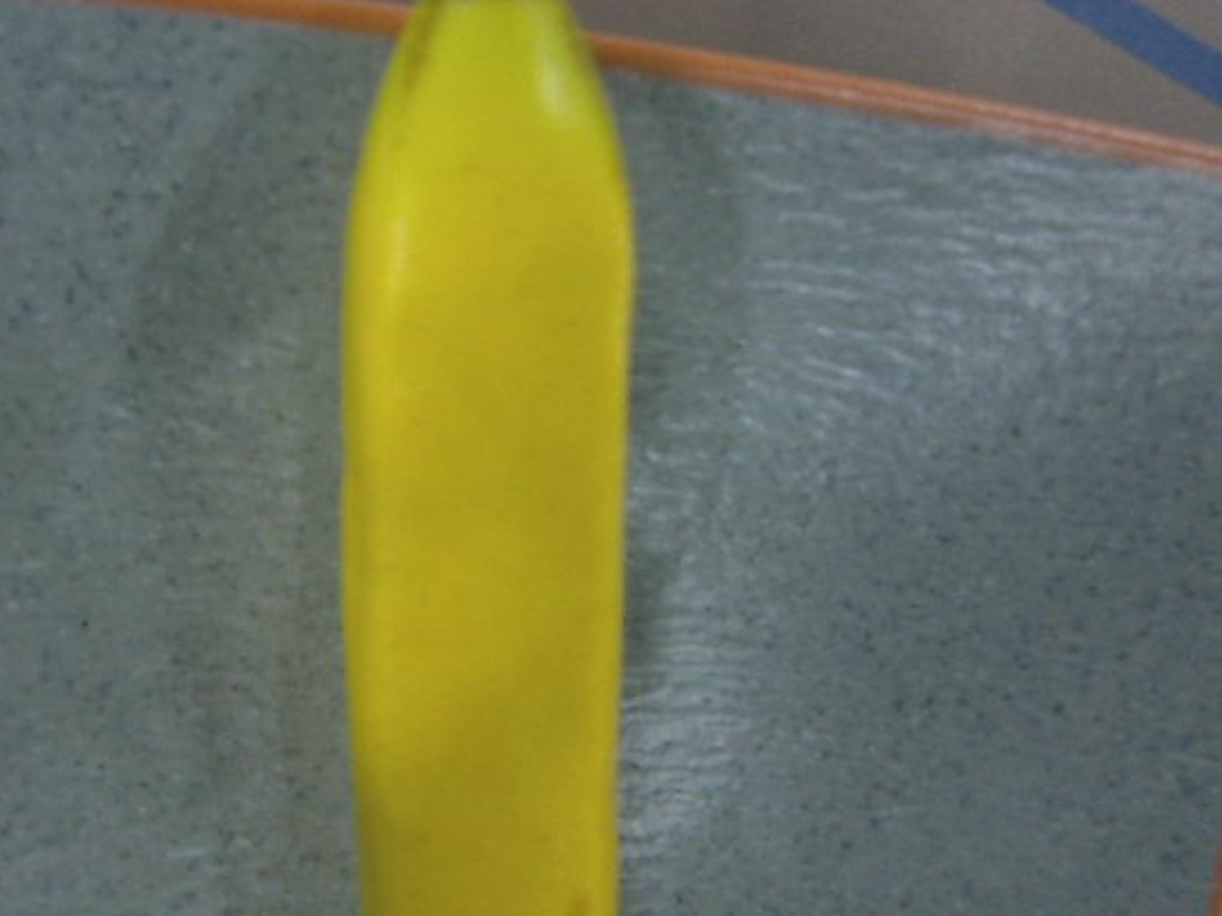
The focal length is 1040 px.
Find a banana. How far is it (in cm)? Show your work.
Position in the image: (488, 291)
Edge pixels: (345, 424), (624, 424)
Apparent span = 624 - 345 = 279 px
Actual span ≈ 3.4 cm
Distance from the camera = focal length · actual span / apparent span = 1040 · 3.4 / 279 = 12.7 cm
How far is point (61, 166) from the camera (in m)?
0.12
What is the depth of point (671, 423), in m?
0.15
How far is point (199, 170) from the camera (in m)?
0.13
